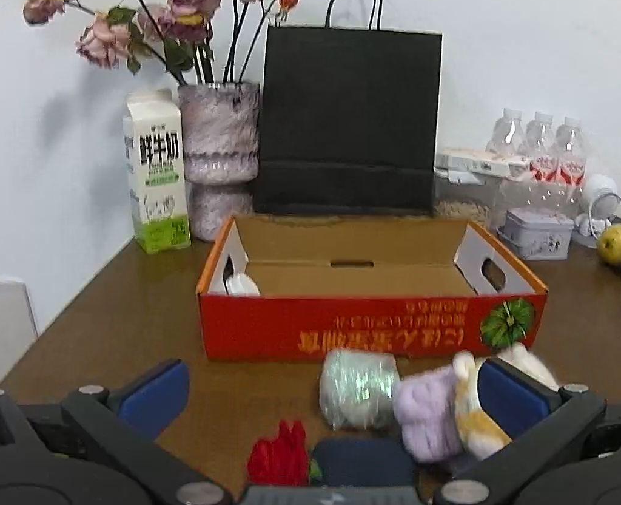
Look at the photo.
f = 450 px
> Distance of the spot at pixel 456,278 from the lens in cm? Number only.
58.2
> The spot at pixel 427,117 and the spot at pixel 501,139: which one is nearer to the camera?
spot at pixel 427,117
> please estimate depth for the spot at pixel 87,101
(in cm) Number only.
72.3
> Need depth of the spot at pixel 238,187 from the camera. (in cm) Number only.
67.0
